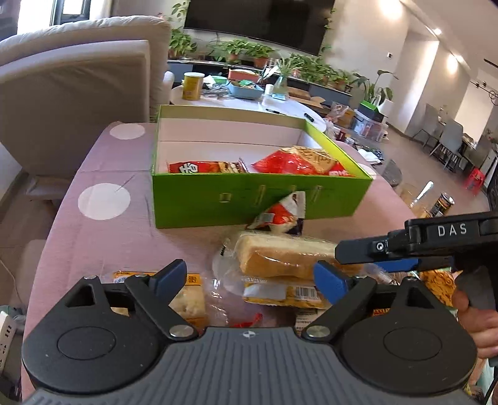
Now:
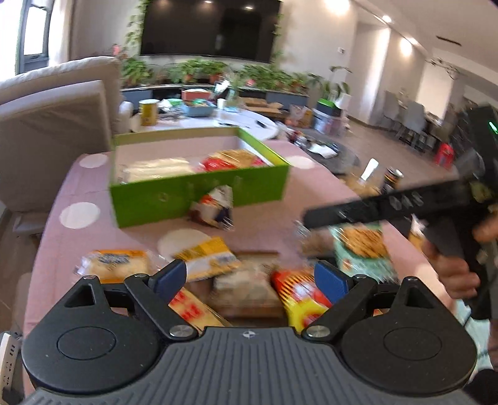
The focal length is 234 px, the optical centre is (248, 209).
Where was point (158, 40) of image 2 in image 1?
[203, 17]
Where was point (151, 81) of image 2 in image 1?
[194, 56]
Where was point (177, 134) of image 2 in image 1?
[232, 114]
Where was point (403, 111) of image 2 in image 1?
[441, 127]
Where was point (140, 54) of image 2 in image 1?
[184, 26]
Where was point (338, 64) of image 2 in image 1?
[385, 69]
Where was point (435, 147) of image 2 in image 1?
[465, 169]
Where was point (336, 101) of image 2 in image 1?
[378, 106]
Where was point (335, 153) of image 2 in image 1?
[378, 161]
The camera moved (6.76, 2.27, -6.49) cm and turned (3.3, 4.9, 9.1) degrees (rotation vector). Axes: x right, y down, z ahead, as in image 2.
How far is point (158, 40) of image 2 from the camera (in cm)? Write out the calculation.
Same point in image 1: (203, 17)
Lens distortion: too large to triangulate
Depth by eye ≈ 183.1 cm
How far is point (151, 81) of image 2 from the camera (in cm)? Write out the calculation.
Same point in image 1: (194, 56)
Lens distortion: too large to triangulate
Depth by eye ≈ 203.4 cm
